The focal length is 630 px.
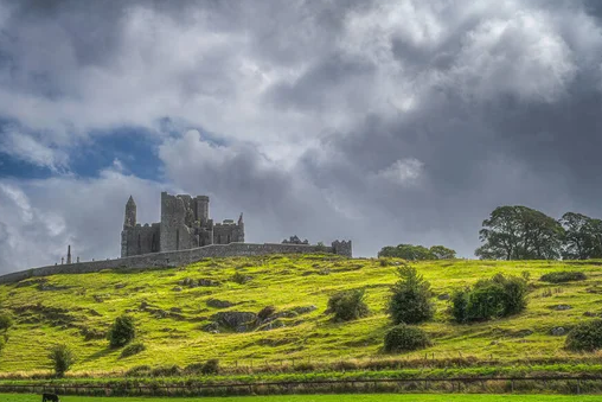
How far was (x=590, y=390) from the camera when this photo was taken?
3363 centimetres

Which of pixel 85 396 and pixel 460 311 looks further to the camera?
pixel 460 311

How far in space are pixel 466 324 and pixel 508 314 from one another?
429 centimetres

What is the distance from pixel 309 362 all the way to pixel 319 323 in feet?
68.9

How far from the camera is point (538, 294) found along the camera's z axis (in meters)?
68.7

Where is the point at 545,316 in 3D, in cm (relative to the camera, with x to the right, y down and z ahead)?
(2171, 1023, 5642)

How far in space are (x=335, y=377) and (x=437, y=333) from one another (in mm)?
17763

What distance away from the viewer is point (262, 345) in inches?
2580

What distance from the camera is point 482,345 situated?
49.4 m

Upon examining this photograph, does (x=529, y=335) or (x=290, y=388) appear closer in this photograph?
(x=290, y=388)

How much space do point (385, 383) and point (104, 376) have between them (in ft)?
103

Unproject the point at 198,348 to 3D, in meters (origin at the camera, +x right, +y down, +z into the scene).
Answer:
(-11.39, 16.34, 69.73)

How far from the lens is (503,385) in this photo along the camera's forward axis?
35948 mm

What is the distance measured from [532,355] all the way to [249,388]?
19234mm

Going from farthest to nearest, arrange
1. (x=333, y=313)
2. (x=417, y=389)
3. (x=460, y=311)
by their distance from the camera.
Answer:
(x=333, y=313) > (x=460, y=311) > (x=417, y=389)

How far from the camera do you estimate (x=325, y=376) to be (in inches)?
1711

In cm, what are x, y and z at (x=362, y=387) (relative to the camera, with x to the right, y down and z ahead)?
(385, 1177, 3987)

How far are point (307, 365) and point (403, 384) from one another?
11.9 meters

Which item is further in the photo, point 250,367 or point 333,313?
point 333,313

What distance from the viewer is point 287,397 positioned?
39.5 m

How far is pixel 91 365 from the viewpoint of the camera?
6903cm

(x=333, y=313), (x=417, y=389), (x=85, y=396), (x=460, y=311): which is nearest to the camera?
(x=417, y=389)

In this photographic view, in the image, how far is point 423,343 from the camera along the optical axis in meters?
53.3
